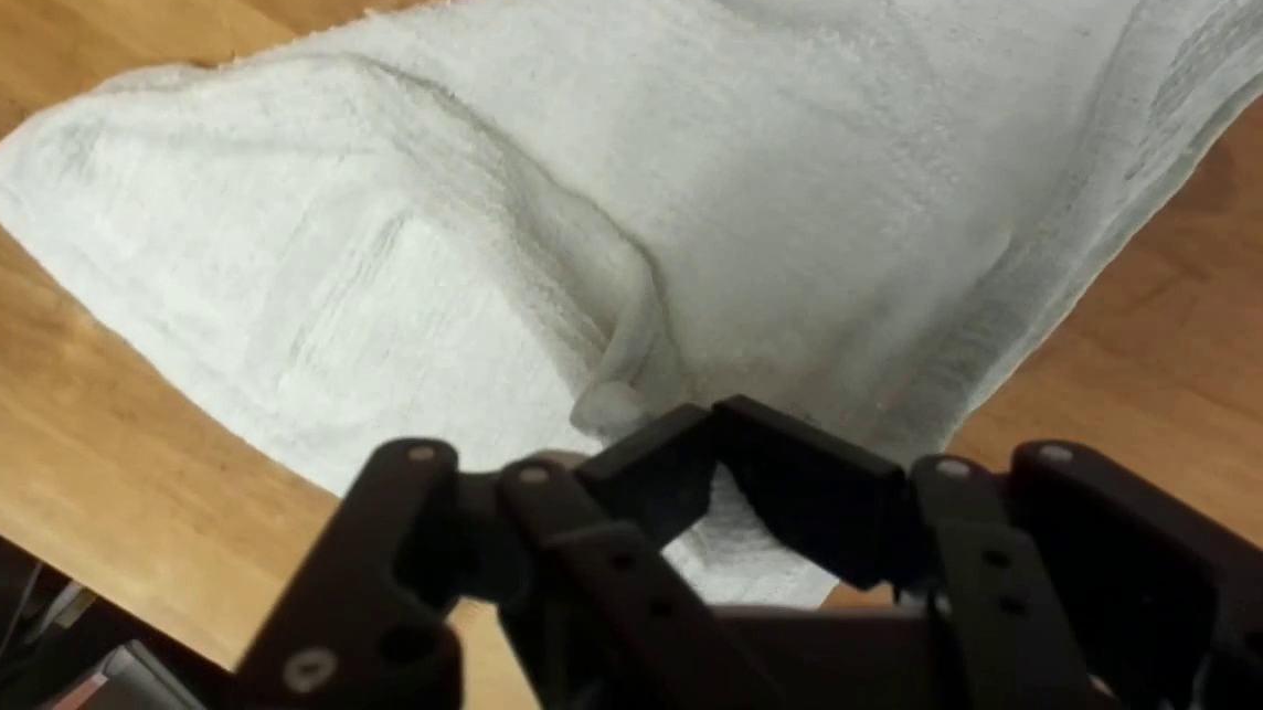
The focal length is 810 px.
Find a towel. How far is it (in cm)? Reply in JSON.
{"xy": [760, 159], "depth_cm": 23.3}
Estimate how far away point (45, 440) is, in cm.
36.5
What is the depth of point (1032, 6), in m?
0.21
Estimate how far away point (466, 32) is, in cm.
24.5
